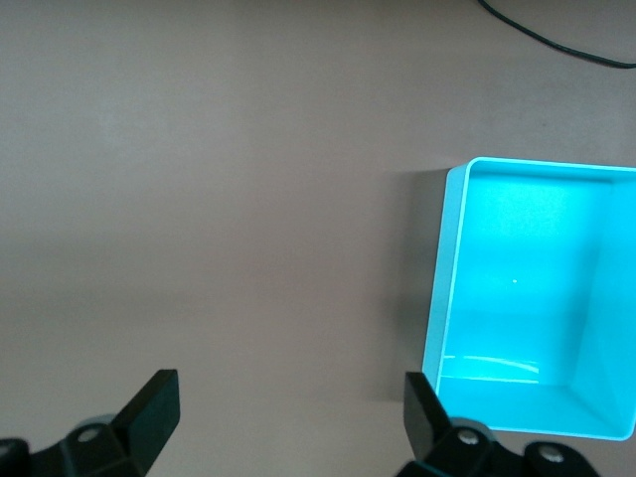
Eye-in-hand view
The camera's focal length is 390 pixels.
Which is farther out, the bin at 447,298 or point 485,352? Tell me briefly. Point 485,352, I'd say.
For this image, determine the depth of point 584,316. Tell me briefly. Estimated at 21.1 inches.
Would you say point 298,234 lies more than 47 inches from where the camera is? (yes/no) No.
How far away does point 208,335 sit from the point where this was shot? Tell me briefly. Maybe 21.8 inches.
Estimate how far from the lens point 571,231 is. Tell me briefly. That's 20.4 inches.
What is the distance between the camera and point 61,268? Tell me briefly. 21.3 inches, roughly.
Where along the depth axis is point 297,329, counting from the camera? Tell me briefly. Roughly 21.6 inches from the viewpoint.
Quick check: how far is the bin at 447,298 from point 485,352? Tell me briefly. That's roughly 6.4 inches.
